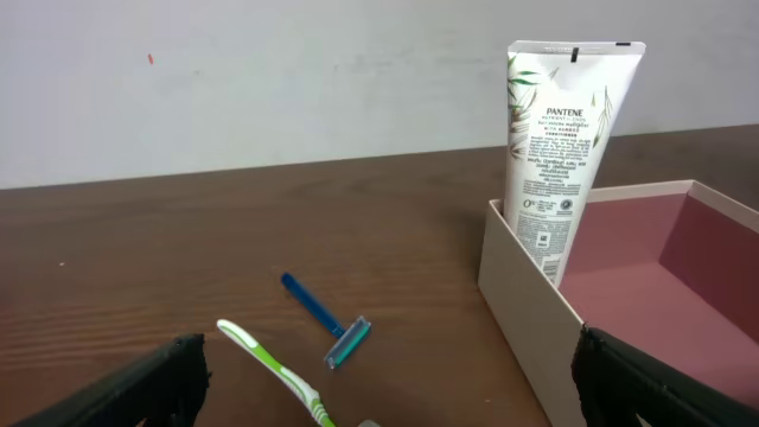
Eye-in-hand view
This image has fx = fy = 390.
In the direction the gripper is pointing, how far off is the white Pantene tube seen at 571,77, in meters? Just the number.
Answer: 0.171
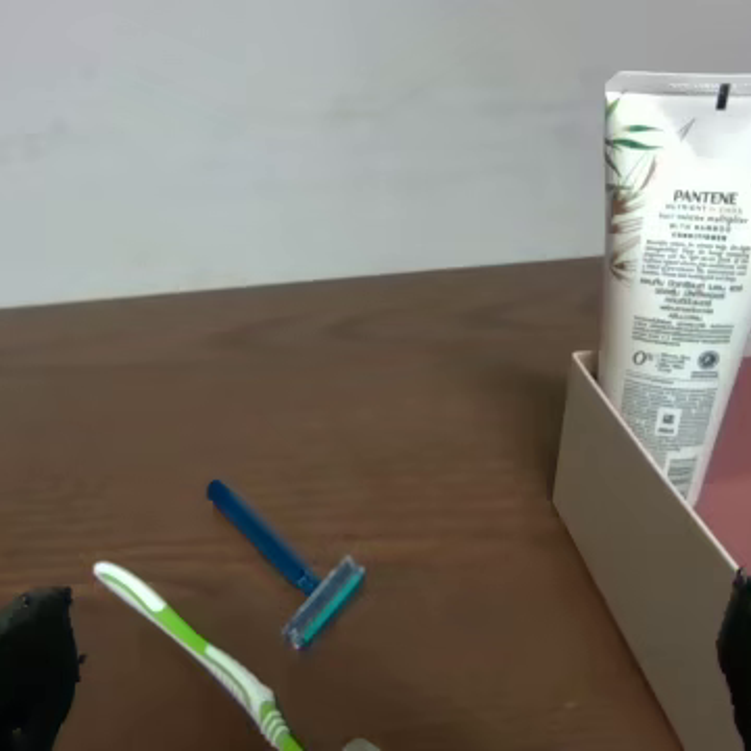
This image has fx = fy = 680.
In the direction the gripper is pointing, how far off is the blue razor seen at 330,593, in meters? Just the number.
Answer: 0.158
